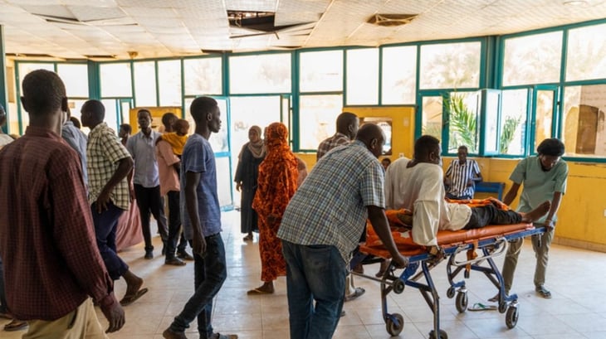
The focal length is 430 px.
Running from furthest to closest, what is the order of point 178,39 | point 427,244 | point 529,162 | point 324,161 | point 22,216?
point 178,39 → point 529,162 → point 427,244 → point 324,161 → point 22,216

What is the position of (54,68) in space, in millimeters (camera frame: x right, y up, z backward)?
(-5997, 2443, -10414)

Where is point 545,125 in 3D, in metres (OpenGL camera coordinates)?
(3.96, 0.72, -7.05)

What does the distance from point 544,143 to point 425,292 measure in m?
1.93

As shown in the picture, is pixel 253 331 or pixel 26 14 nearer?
pixel 253 331

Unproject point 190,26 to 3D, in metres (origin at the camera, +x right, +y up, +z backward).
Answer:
(-1.81, 2.30, -6.93)

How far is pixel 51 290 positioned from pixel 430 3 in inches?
215

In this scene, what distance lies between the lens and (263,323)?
364cm

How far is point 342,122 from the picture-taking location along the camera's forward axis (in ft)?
13.3

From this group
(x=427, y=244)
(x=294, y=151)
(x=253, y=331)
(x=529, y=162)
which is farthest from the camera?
(x=294, y=151)

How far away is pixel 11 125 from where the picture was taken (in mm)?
10203

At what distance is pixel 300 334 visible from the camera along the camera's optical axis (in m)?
2.56

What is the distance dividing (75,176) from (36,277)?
0.39m

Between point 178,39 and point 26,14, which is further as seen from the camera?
point 178,39

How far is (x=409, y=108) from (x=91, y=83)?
755 centimetres

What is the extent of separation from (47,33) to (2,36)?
0.87m

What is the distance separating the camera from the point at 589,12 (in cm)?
588

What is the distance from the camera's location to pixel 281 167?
12.8 ft

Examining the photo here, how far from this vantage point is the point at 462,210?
3410mm

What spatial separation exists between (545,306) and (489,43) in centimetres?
511

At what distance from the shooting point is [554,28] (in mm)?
6785

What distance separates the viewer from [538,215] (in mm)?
3725

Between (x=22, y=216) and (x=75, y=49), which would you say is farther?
(x=75, y=49)
